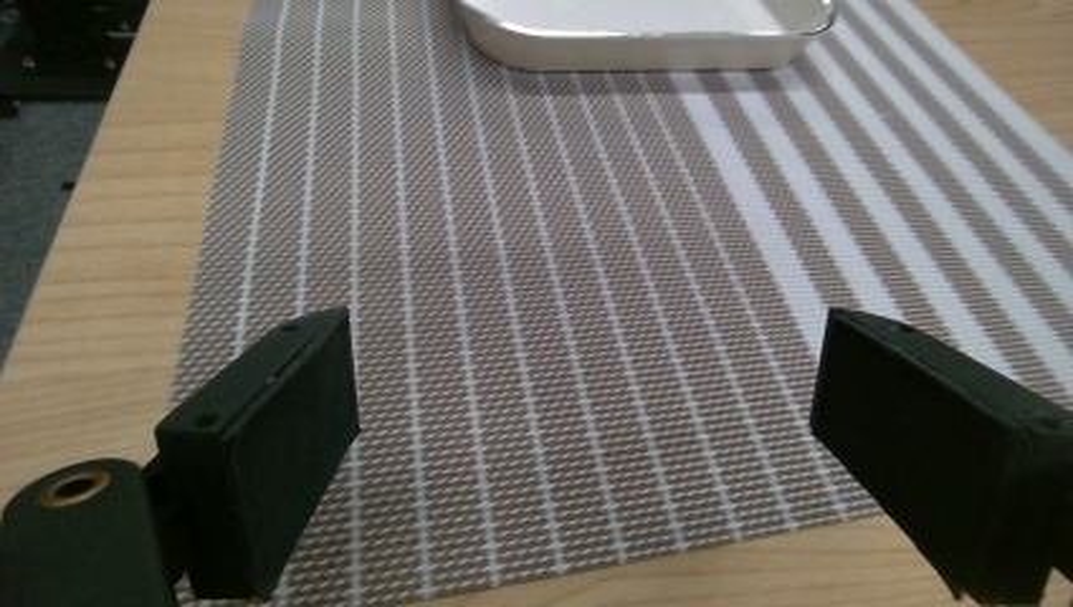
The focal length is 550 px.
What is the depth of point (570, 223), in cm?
15.8
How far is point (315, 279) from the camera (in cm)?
13.7
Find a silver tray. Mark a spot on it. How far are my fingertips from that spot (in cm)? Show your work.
Where the fingertips would meet: pixel (583, 340), depth ≈ 11.4 cm
Silver tray: pixel (537, 34), depth ≈ 18.3 cm
Forward = object depth - fingertip depth = 18.3 - 11.4 = 6.9 cm
Right of the fingertips ≈ -0.9 cm
Down from the fingertips ≈ -9.8 cm
Total distance = sqrt(forward^2 + right^2 + down^2) = sqrt(6.9^2 + (-0.9)^2 + (-9.8)^2) = 12.0 cm
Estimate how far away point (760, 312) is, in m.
0.148
